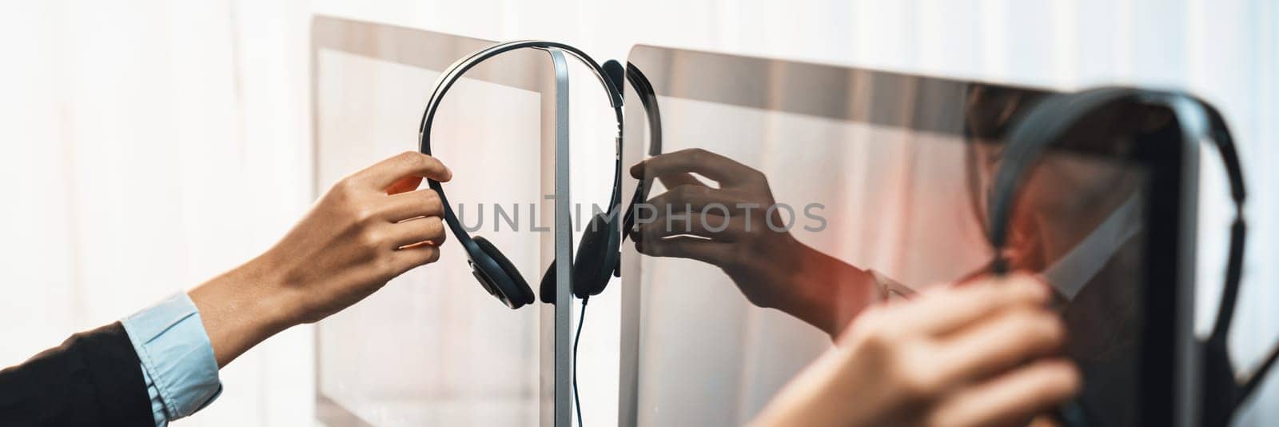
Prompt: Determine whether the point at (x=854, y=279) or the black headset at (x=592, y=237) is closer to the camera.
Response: the point at (x=854, y=279)

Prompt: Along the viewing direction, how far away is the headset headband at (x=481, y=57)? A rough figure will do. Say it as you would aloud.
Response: eight hundred thirty-five millimetres

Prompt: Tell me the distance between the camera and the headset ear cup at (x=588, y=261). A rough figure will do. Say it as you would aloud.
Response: eight hundred ninety-six millimetres

